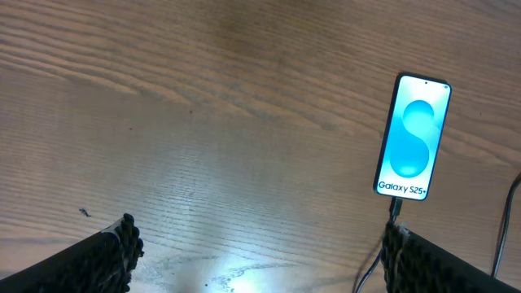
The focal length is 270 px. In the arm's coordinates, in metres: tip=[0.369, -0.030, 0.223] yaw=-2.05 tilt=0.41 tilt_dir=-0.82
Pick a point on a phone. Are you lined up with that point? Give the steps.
Phone: pixel (418, 108)
Spot straight below the gripper: (234, 161)
Error right in the picture ~ 0.234 m
Error up in the picture ~ 0.070 m
Picture right, in the arm's axes = (cos(yaw), sin(yaw)) = (cos(-2.05), sin(-2.05)) = (-0.461, -0.887)
Picture up, in the arm's axes = (-sin(yaw), cos(yaw)) = (0.887, -0.461)
Move = error right * picture right + error up * picture up = 0.234 * (-0.461, -0.887) + 0.070 * (0.887, -0.461) = (-0.046, -0.240) m
Goal = tip + move = (0.369, -0.030) + (-0.046, -0.240) = (0.323, -0.270) m
Distance to move = sqrt((-0.046)**2 + (-0.240)**2) = 0.244 m
Lined up (within 0.02 m)? 0.244 >= 0.02, so no
